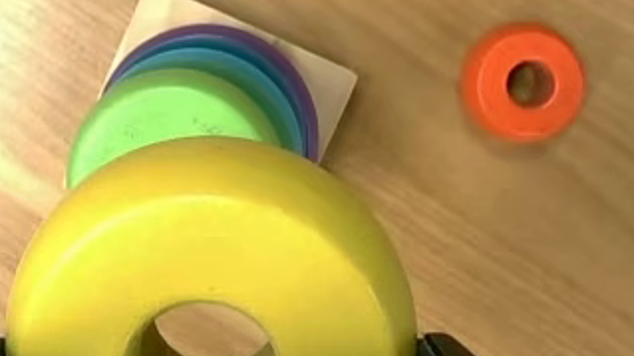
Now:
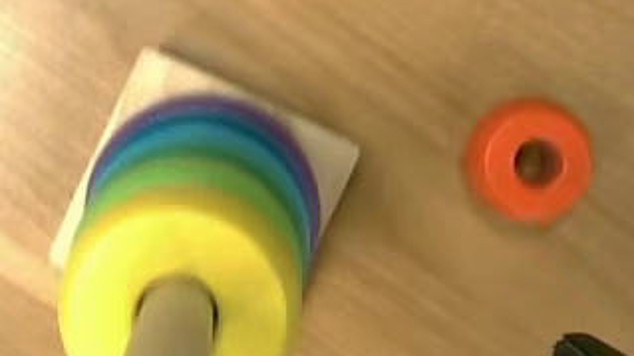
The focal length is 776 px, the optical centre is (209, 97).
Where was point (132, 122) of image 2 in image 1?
[137, 50]
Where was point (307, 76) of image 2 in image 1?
[305, 7]
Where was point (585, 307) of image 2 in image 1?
[578, 225]
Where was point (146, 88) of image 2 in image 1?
[150, 21]
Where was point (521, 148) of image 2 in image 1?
[514, 70]
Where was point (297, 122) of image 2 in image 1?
[296, 50]
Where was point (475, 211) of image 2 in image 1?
[472, 135]
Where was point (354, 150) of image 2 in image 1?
[352, 76]
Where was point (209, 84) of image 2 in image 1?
[211, 17]
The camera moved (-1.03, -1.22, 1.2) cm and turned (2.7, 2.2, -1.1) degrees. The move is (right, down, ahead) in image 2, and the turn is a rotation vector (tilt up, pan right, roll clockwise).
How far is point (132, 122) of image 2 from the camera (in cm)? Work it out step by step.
Same point in image 1: (137, 50)
Lens distortion: small
With the camera's turn undone = (137, 50) rotated by (-2.7, -2.2, 1.1) degrees = (108, 85)
Disparity in y = 85 - 122 = -37 px
Pixels from centre = 85 - 97 = -12 px
Depth = (focal length * move down - pixels from centre * move ahead) / disparity = (776 * (-1.22) - (-12) * 1.2) / (-37) = (-946.72 - (-14.4)) / (-37) = -932.32 / (-37) = 25.2 cm
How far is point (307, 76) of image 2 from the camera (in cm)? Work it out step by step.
Same point in image 1: (305, 7)
Lens distortion: small
With the camera's turn undone = (305, 7) rotated by (-2.7, -2.2, 1.1) degrees = (276, 46)
Disparity in x = 276 - 307 = -31 px
Pixels from centre = 276 - 209 = 67 px
Depth = (focal length * move right - pixels from centre * move ahead) / disparity = (776 * (-1.03) - 67 * 1.2) / (-31) = (-799.28 - 80.4) / (-31) = -879.68 / (-31) = 28.4 cm
